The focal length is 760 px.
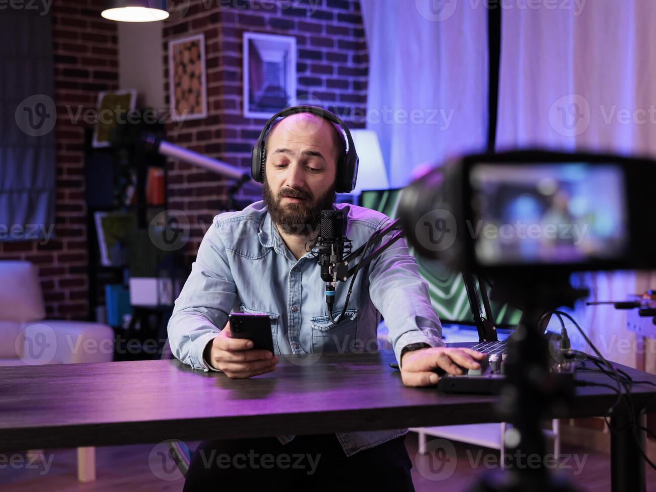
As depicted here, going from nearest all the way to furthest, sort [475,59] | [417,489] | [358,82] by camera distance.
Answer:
[417,489], [475,59], [358,82]

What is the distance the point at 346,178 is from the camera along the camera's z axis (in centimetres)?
181

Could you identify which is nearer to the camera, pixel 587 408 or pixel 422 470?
pixel 587 408

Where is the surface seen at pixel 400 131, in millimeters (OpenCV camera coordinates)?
(394, -625, 4140)

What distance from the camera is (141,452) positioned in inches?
140

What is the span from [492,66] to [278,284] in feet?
7.62

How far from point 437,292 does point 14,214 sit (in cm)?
277

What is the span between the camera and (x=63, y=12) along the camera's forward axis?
4.96 meters

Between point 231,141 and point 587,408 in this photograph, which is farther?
point 231,141

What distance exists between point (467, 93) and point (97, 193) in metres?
2.51

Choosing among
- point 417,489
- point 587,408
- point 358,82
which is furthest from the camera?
point 358,82

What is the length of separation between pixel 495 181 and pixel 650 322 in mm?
1969

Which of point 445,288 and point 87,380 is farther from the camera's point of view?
point 445,288

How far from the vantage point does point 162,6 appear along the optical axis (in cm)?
250

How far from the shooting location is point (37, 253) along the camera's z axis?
16.0 ft

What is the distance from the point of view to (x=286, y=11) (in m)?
4.16

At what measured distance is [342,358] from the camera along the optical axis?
1.64m

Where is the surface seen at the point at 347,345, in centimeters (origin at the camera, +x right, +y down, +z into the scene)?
(5, 23, 179)

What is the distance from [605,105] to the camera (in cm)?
317

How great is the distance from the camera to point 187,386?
1.37 m

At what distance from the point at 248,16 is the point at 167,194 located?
115 centimetres

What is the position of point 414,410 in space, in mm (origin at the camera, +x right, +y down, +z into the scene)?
(136, 259, 1197)

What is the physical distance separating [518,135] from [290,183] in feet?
6.77
